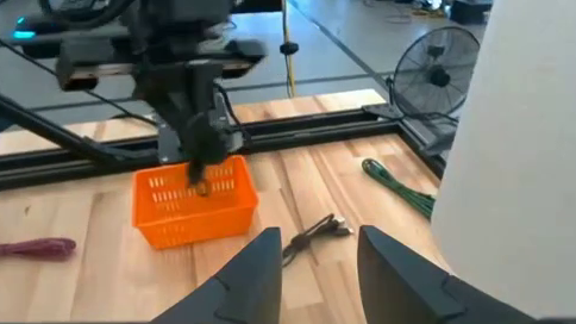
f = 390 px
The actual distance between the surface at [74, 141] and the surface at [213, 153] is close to 33.2 centimeters.
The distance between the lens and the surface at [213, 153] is 35.2 centimeters.
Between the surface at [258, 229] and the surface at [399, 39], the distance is 361.1 centimeters.
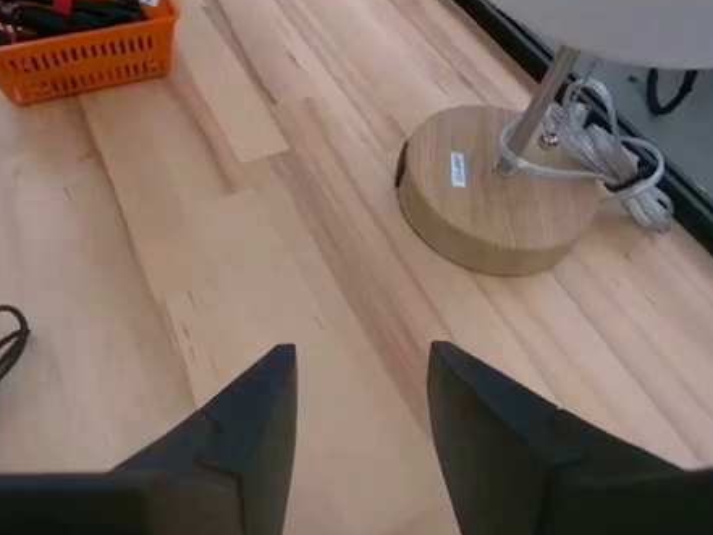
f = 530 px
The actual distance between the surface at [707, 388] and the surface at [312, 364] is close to 25.5 centimeters.
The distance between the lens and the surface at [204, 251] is 34.5 centimeters.
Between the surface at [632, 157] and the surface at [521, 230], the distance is 10.7 centimeters.
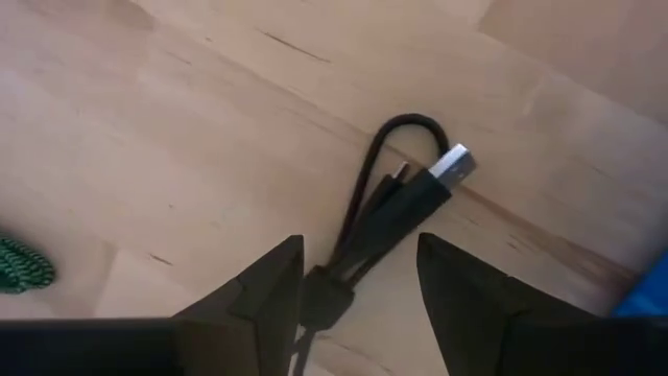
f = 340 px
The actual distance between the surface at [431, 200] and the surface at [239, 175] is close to 7.1 centimeters.
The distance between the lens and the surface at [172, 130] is 13.0 centimeters.
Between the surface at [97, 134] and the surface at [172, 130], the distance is 3.3 centimeters.
